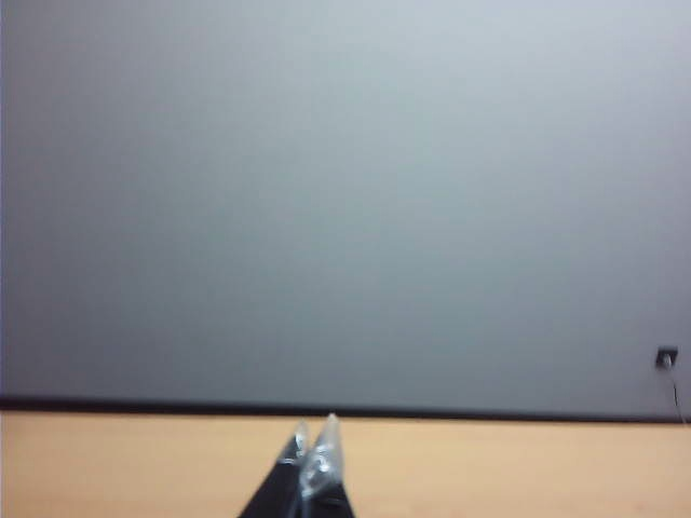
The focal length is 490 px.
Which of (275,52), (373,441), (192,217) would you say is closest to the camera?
(373,441)

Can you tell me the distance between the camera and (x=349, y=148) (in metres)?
1.103

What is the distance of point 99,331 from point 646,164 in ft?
4.744

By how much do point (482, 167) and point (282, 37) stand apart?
0.532m

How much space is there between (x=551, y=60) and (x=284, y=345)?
0.943 m

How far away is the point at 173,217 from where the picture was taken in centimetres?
114.4

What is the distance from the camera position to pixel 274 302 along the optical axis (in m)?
1.253

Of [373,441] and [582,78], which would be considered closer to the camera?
[373,441]

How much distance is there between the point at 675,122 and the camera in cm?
118.1

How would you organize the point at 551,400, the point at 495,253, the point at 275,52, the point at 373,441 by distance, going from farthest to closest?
the point at 551,400, the point at 495,253, the point at 275,52, the point at 373,441

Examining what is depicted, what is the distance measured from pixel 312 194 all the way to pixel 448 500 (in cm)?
70.6

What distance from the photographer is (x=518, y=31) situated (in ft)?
3.477

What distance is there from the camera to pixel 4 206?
1.125 m

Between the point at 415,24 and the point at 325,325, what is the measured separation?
746 millimetres

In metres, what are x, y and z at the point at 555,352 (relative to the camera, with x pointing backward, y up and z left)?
(-1.488, -0.279, -0.607)

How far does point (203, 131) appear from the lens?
1076mm

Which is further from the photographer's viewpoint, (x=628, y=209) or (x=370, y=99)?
(x=628, y=209)

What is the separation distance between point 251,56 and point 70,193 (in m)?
0.518

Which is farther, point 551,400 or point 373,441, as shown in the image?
point 551,400

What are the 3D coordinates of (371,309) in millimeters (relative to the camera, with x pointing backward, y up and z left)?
(-1288, -129, -45)

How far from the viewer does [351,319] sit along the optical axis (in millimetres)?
1298

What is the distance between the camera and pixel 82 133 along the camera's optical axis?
42.40 inches

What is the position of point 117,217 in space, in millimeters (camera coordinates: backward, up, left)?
(-1145, 100, 552)
